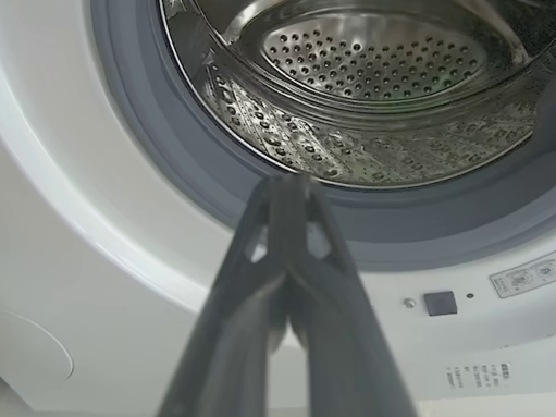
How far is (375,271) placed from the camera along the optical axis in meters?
0.407

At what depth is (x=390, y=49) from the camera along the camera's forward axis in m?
0.713

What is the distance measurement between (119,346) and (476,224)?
32.6 cm

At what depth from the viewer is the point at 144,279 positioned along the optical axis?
0.433 meters

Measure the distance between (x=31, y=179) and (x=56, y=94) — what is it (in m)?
0.067

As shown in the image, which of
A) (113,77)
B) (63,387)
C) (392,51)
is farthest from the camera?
(392,51)

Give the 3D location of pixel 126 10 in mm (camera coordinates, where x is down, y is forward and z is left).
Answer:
(-119, 318, 92)

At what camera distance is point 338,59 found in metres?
0.733

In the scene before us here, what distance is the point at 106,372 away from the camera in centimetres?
52.9

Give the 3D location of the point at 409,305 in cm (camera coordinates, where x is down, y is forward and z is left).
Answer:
(7.5, 42.3, -10.2)

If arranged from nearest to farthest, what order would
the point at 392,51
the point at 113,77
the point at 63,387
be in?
the point at 113,77
the point at 63,387
the point at 392,51

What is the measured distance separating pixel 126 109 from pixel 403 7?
448 mm

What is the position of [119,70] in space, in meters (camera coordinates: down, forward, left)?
(-0.088, 0.341, 0.102)

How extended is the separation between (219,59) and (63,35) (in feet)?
1.300

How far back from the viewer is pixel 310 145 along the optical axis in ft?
2.370

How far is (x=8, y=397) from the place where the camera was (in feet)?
2.014

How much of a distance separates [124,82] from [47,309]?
24.0 centimetres

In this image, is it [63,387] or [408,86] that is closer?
[63,387]

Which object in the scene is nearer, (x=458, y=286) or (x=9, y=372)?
(x=458, y=286)

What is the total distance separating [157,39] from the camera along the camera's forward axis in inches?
14.68

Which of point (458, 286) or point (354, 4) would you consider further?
point (354, 4)

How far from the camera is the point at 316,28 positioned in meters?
0.708

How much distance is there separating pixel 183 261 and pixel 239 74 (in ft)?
1.216
